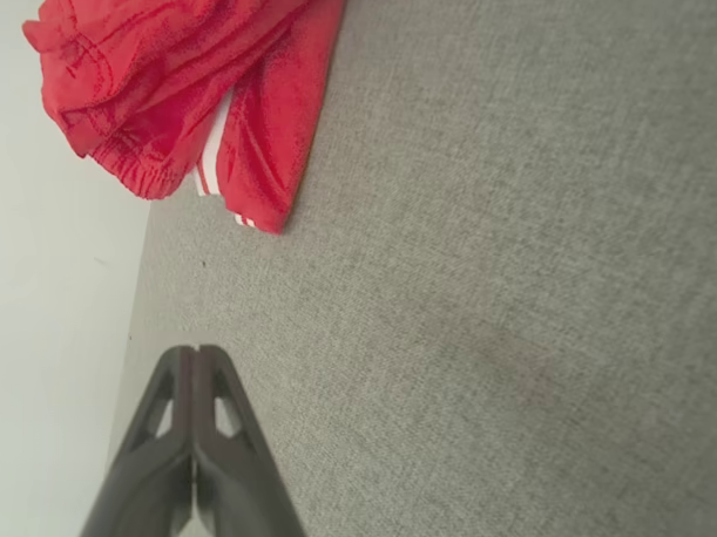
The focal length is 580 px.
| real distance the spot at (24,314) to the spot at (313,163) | 45 cm |
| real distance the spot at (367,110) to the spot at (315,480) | 11 cm |
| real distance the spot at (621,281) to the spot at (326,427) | 9 cm |
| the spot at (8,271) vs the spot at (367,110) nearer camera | the spot at (367,110) |
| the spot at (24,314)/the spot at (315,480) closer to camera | the spot at (315,480) |
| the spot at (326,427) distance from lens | 18 cm |
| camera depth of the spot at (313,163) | 20 cm |
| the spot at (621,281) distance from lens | 12 cm |
